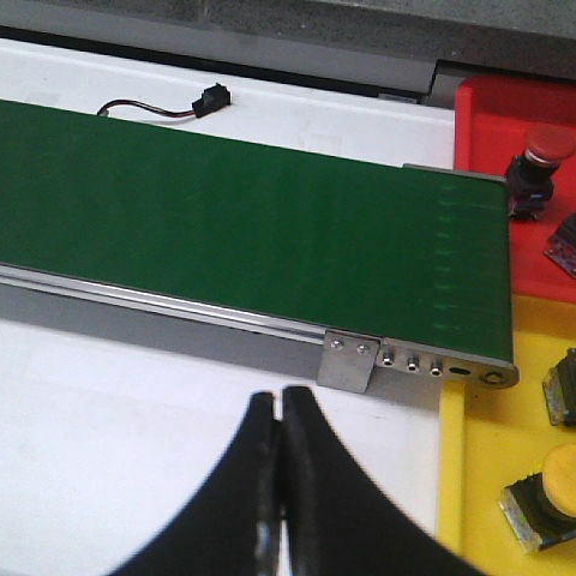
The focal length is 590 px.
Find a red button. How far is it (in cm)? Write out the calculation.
Position in the image: (550, 143)
Edge pixels: (526, 142), (575, 142)
Size in pixels = 575 - 526 = 49 px
True size ≈ 3.5 cm
Distance = focal length × true size / size in pixels = 590 × 3.5 / 49 = 42.1 cm
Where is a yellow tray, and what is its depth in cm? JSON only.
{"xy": [499, 435], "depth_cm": 38.9}
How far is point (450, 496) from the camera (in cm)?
34.4
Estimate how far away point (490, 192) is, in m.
0.423
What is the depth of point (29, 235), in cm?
38.9
